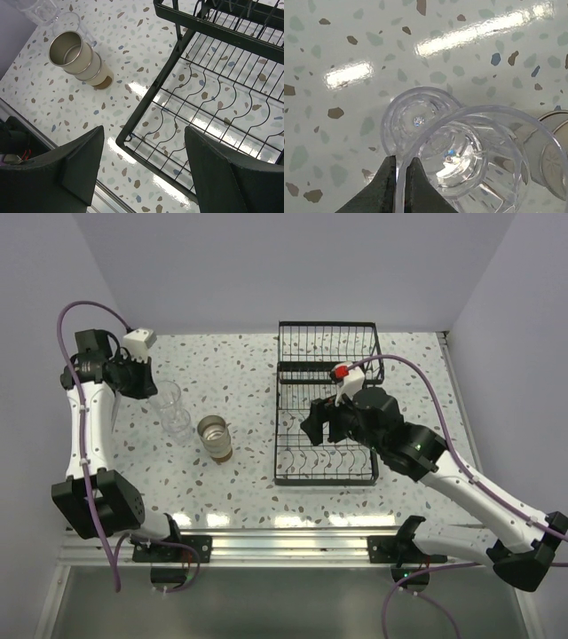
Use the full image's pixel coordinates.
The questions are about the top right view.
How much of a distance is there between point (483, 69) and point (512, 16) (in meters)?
0.073

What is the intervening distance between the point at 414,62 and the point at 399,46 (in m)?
0.026

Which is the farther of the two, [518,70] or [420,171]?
[518,70]

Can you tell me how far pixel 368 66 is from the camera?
0.351 m

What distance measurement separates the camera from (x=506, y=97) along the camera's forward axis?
0.369 meters

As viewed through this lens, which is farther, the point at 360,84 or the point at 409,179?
the point at 360,84

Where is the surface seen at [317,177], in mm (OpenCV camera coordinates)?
(-133, 87, 355)

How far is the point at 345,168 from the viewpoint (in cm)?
35.7

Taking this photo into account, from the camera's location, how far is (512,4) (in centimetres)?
36.1

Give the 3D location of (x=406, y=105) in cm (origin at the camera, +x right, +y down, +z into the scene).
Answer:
(-2.4, -0.1, 35.8)

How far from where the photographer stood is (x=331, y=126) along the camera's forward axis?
352mm

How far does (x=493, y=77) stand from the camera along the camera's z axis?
366mm

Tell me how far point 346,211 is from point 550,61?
0.351 meters

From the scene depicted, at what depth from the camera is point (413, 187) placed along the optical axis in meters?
0.100

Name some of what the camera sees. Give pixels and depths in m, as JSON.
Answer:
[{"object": "table", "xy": [288, 20], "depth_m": 0.339}]

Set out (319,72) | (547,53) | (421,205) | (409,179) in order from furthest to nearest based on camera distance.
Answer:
(547,53) → (319,72) → (409,179) → (421,205)

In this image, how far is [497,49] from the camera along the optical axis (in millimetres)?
364
